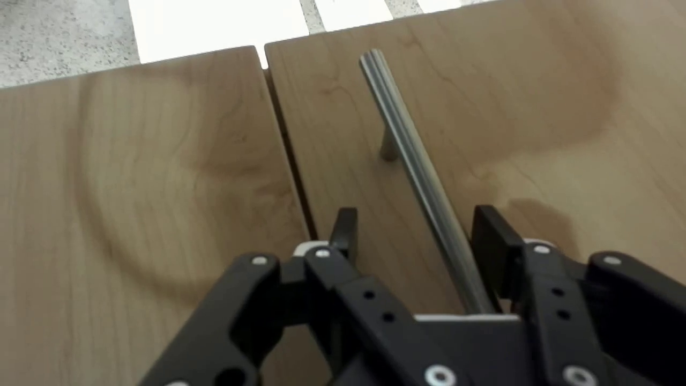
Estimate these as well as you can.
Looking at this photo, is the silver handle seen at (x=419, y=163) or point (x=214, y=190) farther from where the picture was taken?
Point (x=214, y=190)
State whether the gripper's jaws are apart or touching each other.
Apart
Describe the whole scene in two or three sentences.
A black robotic gripper reaches toward a silver metal bar handle mounted on a light wooden panel. A second wooden panel sits beside it, separated by a narrow dark gap. Beyond the panels, a speckled grey surface and bright white patches are visible at the top.
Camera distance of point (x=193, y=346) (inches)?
~3.3 inches
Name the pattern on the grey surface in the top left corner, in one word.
Speckled
